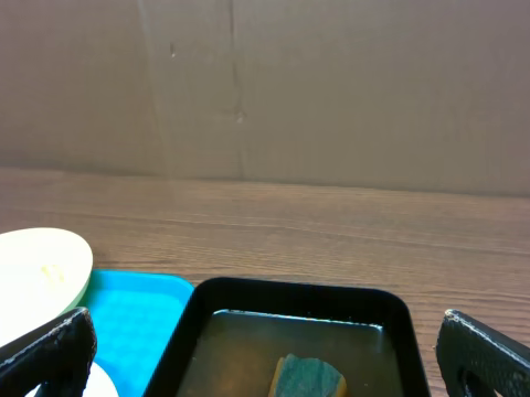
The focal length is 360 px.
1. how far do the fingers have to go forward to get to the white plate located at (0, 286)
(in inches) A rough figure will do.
9 inches
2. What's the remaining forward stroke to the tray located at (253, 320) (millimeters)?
190 millimeters
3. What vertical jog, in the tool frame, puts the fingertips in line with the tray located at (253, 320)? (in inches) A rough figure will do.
7 inches down
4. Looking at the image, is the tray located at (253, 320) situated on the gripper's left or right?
left
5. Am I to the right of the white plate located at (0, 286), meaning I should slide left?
yes
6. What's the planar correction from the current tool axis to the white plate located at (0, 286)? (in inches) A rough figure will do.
11 inches to the left; 7 inches down
